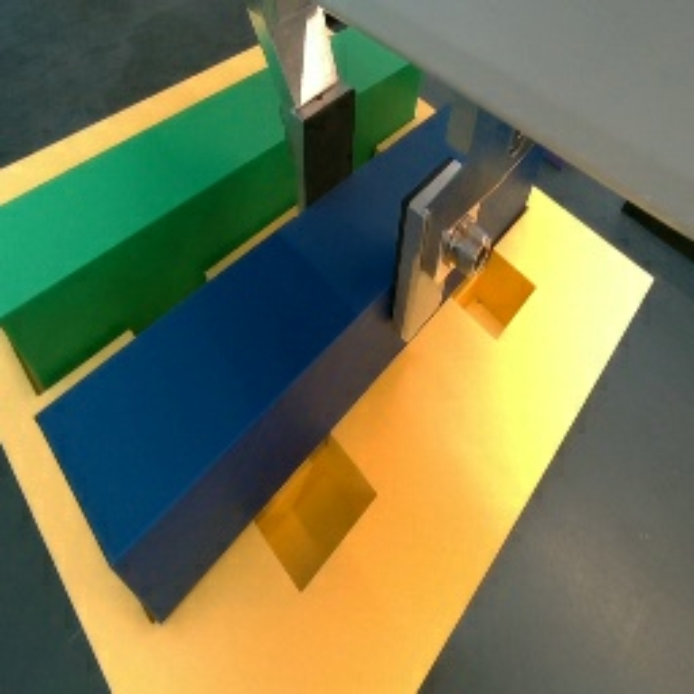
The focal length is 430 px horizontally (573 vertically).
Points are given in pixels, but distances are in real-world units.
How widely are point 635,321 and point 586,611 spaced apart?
0.465ft

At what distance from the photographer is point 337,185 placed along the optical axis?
147mm

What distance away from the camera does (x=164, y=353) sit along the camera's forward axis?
0.356ft

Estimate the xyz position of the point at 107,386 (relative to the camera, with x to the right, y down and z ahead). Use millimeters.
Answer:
(-56, 7, 103)

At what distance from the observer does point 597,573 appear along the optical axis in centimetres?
18.1

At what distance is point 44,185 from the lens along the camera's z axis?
0.487ft

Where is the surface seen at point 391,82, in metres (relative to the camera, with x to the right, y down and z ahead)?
(0.025, -0.097, 0.203)

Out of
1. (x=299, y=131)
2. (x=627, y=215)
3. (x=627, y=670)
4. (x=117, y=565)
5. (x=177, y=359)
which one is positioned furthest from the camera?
(x=627, y=215)

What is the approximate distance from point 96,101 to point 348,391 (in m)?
0.26

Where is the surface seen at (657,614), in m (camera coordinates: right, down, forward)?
(0.133, 0.083, 0.175)

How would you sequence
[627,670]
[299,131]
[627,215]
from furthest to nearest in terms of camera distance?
1. [627,215]
2. [627,670]
3. [299,131]

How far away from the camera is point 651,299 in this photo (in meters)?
0.26

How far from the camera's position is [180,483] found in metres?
0.09

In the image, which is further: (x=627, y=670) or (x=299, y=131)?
(x=627, y=670)

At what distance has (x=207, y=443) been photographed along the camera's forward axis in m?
0.10

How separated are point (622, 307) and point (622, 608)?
0.10 meters

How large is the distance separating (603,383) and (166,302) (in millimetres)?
221

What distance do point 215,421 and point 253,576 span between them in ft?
0.14

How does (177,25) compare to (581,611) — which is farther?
(177,25)

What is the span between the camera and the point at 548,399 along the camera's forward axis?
15.7 cm

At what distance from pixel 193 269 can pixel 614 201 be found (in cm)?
29.2

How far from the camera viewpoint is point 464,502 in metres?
0.14

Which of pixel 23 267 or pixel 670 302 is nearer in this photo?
pixel 23 267
